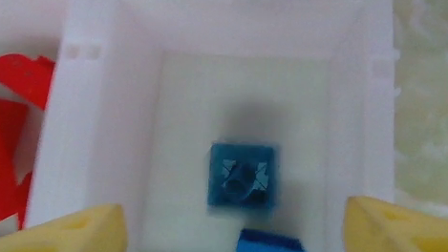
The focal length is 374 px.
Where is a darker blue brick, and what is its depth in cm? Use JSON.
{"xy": [242, 175], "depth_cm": 18.3}
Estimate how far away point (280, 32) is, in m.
0.178
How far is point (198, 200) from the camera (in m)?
0.204
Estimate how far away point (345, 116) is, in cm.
16.6
